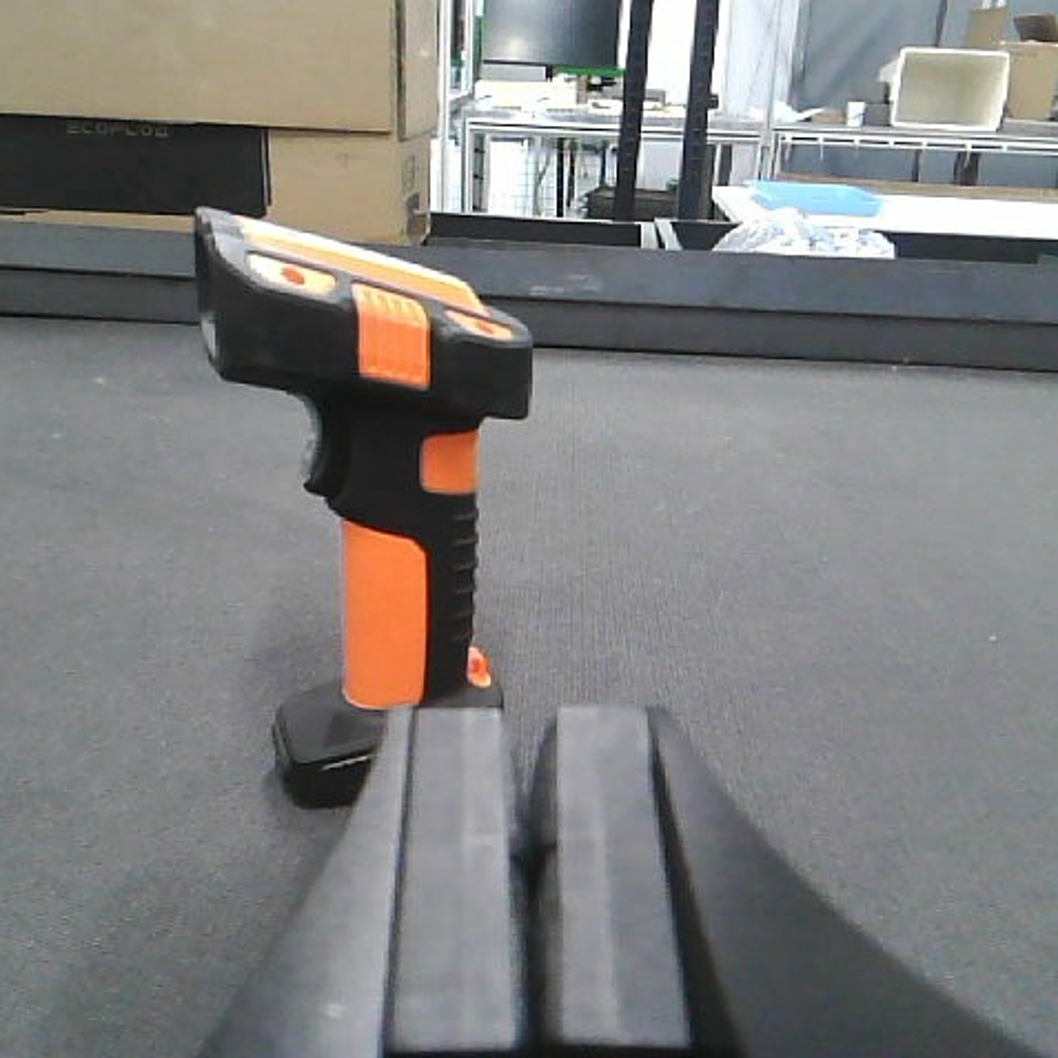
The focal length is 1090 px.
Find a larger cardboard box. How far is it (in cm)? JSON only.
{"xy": [358, 187], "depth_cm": 93.7}
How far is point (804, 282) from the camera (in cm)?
89.7
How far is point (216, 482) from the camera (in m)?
0.619
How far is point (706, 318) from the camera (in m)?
0.914
